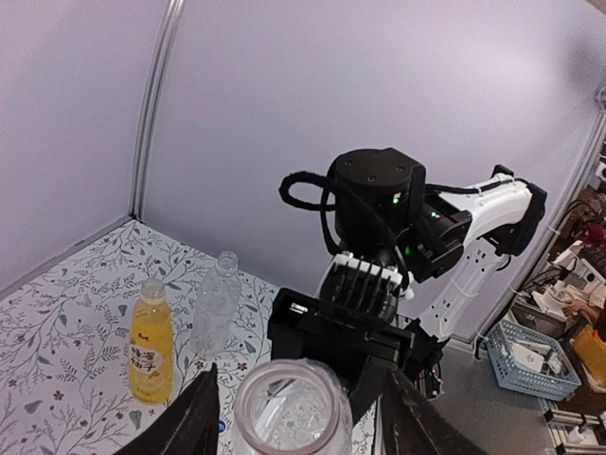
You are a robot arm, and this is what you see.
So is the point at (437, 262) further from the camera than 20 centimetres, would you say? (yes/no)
yes

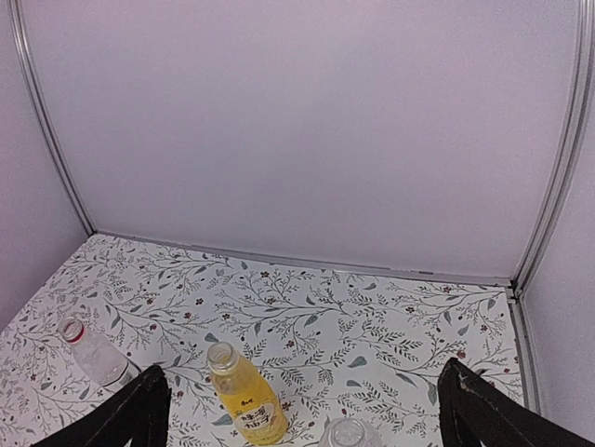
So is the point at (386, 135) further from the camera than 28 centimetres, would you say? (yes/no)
yes

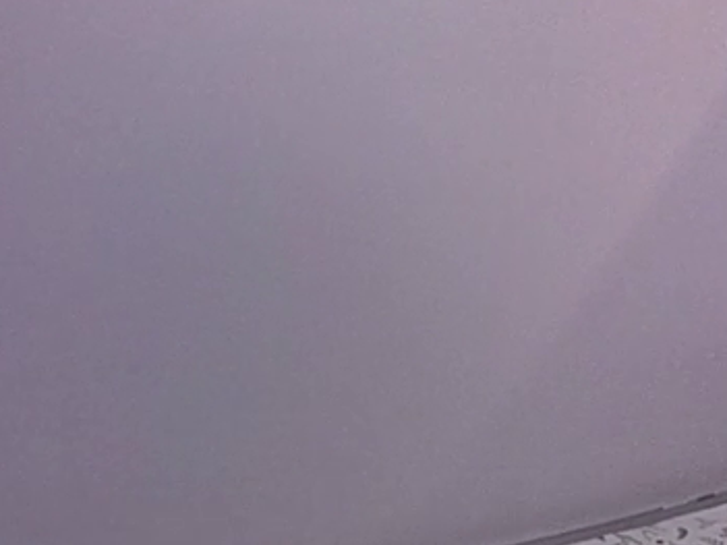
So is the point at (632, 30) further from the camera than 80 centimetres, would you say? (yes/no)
no

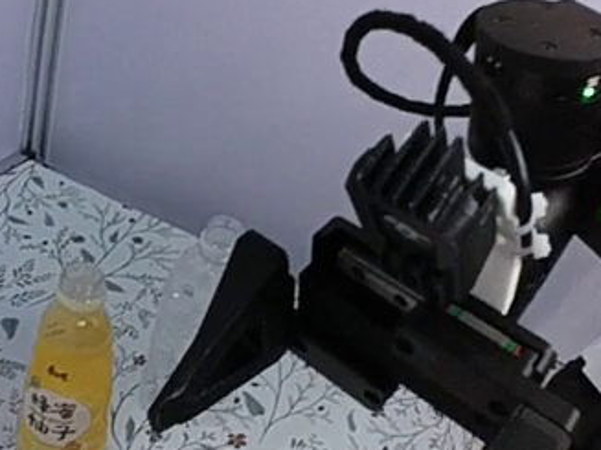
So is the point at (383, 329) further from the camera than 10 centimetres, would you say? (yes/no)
yes

